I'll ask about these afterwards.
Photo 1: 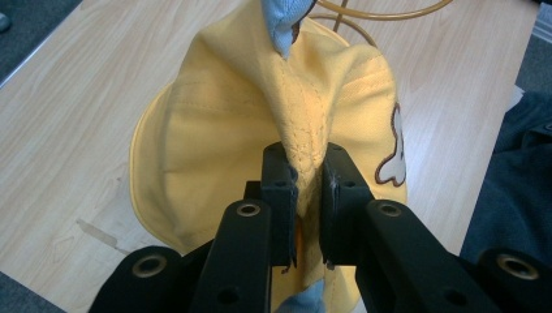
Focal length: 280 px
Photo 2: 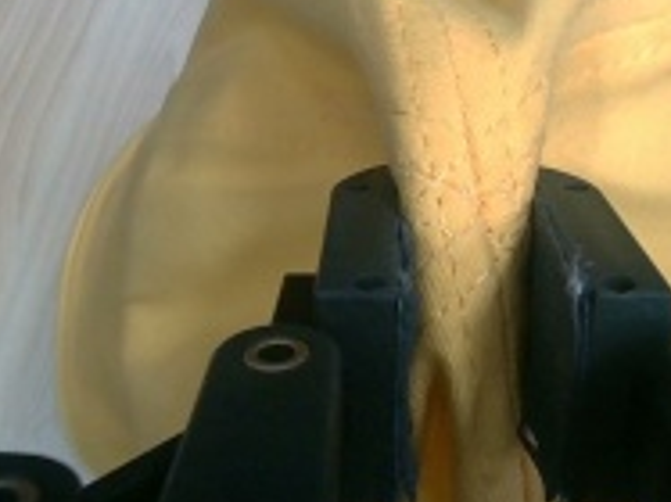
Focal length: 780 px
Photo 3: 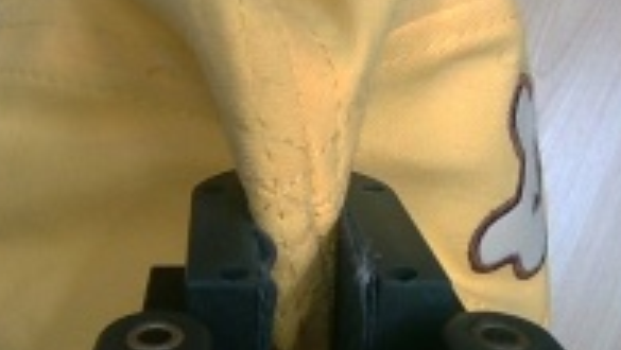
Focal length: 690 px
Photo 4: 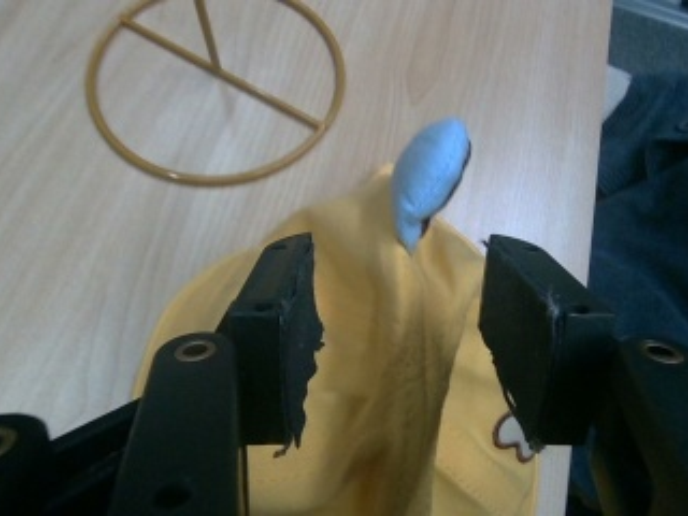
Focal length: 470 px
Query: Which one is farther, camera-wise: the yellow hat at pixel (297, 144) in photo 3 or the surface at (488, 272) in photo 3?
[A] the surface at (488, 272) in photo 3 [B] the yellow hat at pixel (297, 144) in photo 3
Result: A
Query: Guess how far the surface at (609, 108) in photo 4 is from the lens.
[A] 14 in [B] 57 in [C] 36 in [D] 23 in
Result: A
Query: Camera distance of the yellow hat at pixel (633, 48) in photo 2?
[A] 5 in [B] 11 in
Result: A
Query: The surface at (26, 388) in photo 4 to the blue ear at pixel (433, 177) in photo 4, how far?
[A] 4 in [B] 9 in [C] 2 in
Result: B
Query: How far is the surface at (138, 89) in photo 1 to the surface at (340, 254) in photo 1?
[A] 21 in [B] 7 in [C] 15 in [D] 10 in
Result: C
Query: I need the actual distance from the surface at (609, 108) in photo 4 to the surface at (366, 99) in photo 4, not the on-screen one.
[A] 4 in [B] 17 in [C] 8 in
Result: C
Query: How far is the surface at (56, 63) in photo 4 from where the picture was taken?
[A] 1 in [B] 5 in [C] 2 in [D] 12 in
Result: D
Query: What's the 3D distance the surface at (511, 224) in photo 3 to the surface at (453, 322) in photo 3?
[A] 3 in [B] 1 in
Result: A
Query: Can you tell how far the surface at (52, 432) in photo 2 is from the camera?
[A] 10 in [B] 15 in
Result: B
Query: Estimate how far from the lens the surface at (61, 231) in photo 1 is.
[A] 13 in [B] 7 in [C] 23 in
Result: A
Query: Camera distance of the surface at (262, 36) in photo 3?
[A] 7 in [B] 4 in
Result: B
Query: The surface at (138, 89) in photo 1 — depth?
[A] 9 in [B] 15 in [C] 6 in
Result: B
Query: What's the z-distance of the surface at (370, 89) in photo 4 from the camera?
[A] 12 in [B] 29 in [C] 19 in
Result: A
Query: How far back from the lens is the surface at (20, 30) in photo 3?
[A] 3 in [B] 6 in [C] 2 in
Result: B
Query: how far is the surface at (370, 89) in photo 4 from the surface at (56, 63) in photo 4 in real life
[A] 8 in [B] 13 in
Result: A
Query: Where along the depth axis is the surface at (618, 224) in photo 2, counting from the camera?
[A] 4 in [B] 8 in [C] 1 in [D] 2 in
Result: A
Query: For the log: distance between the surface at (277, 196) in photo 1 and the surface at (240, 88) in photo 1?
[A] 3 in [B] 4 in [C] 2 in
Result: A
